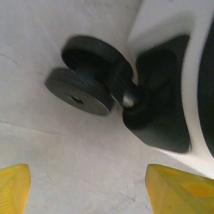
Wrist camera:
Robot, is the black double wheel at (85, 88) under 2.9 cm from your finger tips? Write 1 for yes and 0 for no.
0
